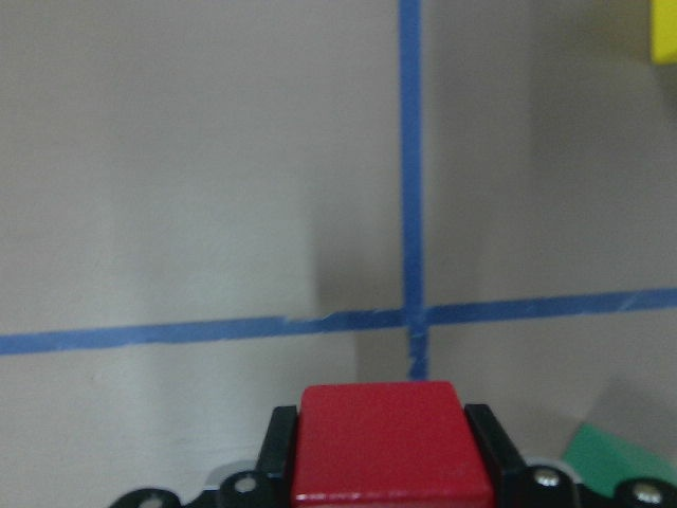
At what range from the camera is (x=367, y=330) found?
0.825 ft

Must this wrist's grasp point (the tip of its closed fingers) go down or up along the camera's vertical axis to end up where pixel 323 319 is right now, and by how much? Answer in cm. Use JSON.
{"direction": "up", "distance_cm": 2.5}

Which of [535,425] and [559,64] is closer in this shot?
[559,64]

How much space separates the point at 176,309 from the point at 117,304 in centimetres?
3.0

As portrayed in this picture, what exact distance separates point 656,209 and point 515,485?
193mm

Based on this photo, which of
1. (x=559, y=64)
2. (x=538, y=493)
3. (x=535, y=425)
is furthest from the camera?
(x=535, y=425)

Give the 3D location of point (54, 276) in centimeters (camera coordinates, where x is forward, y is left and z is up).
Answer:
(24.7, 14.6, -1.2)

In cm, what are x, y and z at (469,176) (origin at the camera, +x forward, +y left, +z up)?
(24.2, -6.2, 3.8)

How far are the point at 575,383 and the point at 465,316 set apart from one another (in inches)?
2.74

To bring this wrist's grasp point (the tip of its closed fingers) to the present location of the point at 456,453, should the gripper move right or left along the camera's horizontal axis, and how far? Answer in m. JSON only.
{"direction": "right", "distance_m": 0.018}

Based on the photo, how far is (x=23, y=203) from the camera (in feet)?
0.79

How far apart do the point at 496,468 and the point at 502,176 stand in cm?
15.7

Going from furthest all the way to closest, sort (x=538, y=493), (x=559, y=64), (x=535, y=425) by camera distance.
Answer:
1. (x=535, y=425)
2. (x=559, y=64)
3. (x=538, y=493)

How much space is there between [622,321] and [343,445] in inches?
7.43

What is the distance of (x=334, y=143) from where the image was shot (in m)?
0.24

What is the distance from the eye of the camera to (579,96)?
23.7cm

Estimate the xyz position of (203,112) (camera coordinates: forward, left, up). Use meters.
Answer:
(0.237, 0.068, 0.068)

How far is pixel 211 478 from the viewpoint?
0.26 meters

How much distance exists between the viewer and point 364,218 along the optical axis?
0.24 m

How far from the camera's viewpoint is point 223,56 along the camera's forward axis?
0.767 ft

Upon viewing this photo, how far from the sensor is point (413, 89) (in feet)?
0.78

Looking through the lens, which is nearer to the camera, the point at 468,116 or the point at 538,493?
the point at 538,493

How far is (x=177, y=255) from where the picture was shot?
0.25 m

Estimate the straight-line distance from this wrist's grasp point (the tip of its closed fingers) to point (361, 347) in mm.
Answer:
93

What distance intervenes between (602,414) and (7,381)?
31.3cm

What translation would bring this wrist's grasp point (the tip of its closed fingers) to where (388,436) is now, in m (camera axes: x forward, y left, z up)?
(-0.025, -0.001, 0.008)

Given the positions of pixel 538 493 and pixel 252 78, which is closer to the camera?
pixel 538 493
